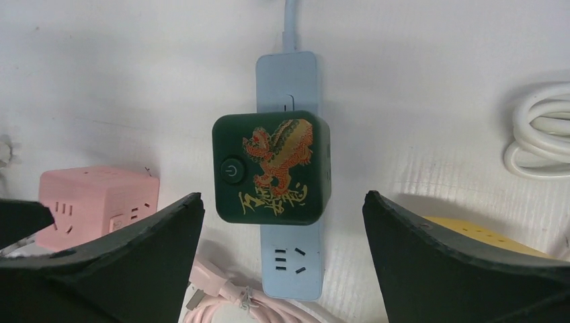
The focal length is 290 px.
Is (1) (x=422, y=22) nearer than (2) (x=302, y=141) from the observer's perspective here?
No

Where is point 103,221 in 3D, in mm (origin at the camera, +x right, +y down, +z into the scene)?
(-126, 43, 203)

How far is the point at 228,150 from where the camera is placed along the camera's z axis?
0.148 meters

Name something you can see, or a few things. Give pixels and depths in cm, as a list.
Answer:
- pale blue power strip [289,269]: 20.6 cm
- dark green cube plug [272,168]: 14.3 cm

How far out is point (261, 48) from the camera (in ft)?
0.752

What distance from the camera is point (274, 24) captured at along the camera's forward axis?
226 mm

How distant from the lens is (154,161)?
0.256 metres

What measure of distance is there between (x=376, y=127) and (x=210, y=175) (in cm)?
13.7

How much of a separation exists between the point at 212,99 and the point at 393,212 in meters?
0.177

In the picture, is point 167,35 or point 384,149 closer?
point 384,149

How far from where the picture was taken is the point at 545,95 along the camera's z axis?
6.84 inches

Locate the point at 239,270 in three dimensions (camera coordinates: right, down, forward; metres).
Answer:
(-0.038, 0.093, 0.245)

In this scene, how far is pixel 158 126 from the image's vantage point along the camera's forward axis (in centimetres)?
25.3

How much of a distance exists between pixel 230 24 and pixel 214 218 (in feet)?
0.516

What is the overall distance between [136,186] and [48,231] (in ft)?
0.218

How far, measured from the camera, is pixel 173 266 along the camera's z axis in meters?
0.111

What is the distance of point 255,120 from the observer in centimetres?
14.4

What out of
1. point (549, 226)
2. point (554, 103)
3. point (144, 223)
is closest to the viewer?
point (144, 223)
